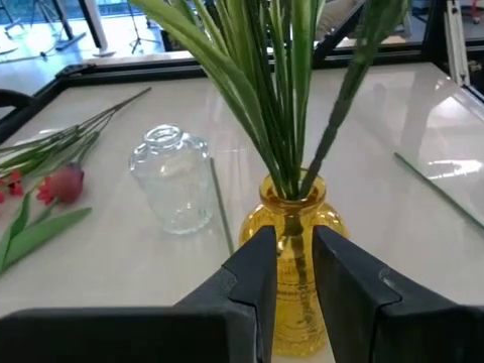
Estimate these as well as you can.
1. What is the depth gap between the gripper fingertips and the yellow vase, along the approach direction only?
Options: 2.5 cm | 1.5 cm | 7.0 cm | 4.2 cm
4.2 cm
